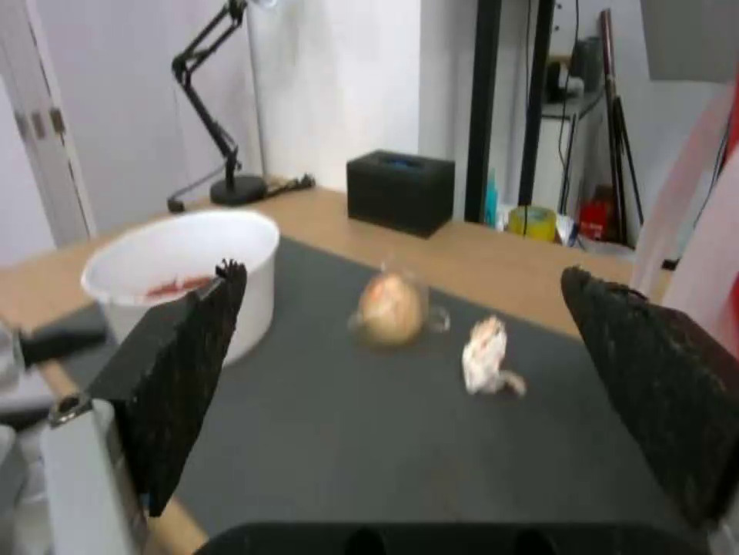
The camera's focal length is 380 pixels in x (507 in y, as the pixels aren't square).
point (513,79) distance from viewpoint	52.0 inches
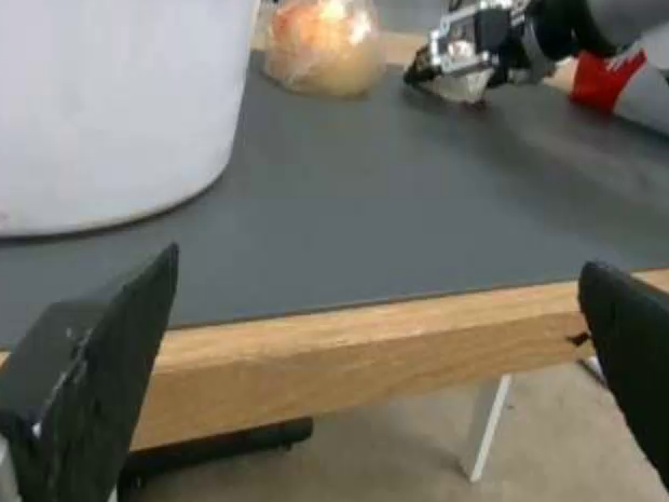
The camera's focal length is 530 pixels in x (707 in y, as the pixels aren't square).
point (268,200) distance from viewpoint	10.1 inches
